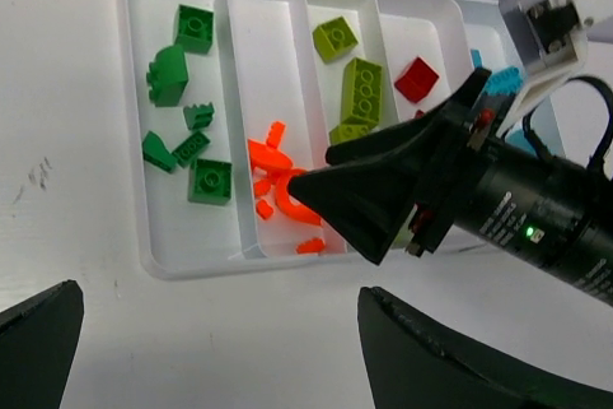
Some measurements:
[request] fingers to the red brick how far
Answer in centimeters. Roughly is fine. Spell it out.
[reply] forty-three centimetres
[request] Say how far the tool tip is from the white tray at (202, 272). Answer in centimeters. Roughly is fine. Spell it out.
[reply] twenty-five centimetres
